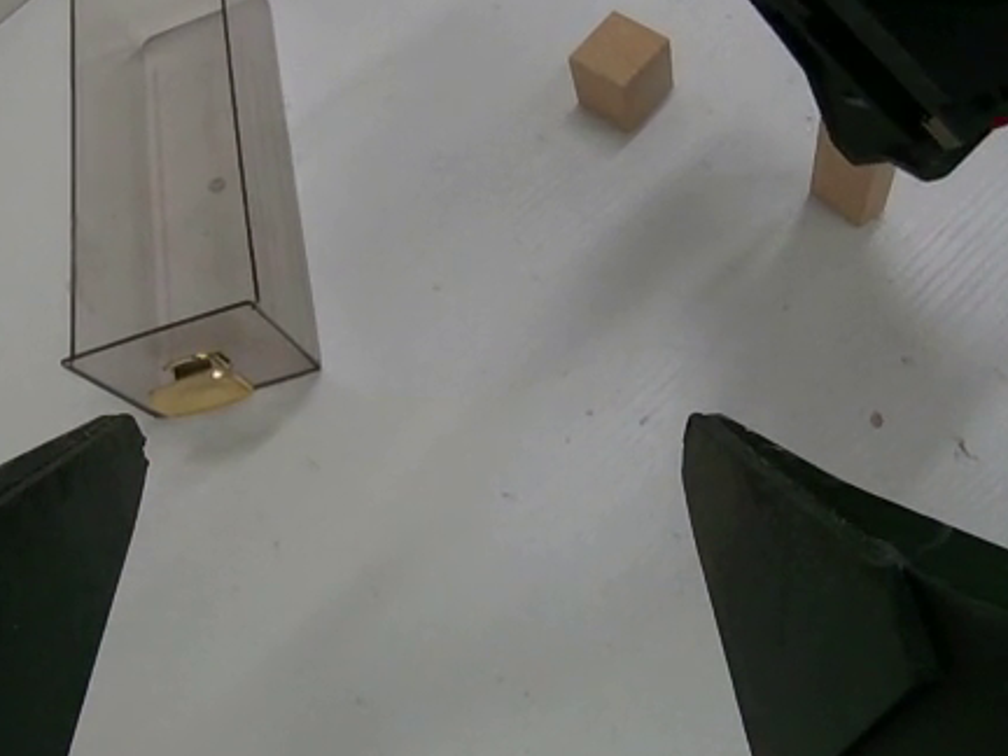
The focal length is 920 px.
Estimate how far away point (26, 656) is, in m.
0.111
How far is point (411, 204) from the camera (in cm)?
40.3
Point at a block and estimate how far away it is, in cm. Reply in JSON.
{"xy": [624, 64], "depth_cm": 36.5}
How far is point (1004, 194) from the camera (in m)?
0.332
